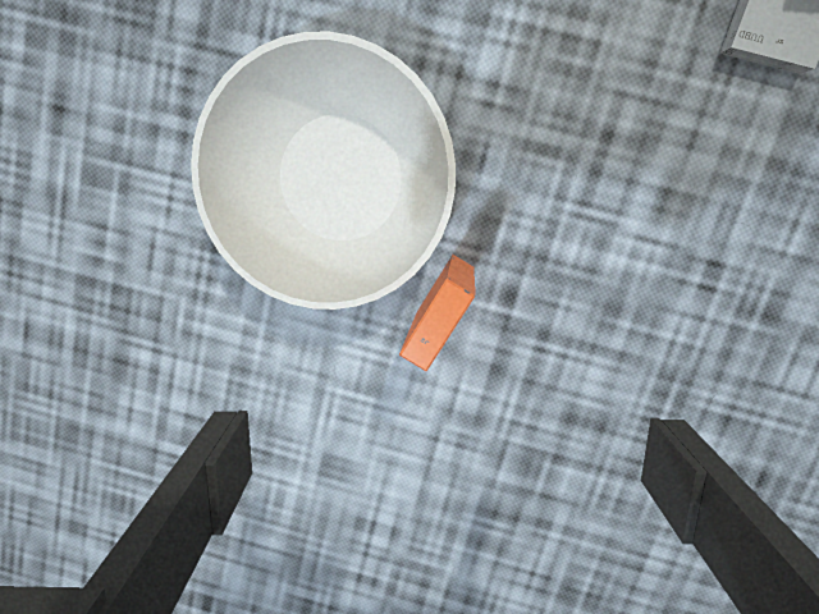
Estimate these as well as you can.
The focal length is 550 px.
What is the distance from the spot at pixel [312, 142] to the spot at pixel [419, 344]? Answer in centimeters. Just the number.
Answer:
12.1
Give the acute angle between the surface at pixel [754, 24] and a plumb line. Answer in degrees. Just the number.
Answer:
90
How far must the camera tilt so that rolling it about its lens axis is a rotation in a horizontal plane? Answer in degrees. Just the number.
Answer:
14
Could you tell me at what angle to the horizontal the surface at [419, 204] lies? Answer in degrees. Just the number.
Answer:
50
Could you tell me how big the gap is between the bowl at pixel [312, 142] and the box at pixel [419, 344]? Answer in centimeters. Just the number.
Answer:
0.9
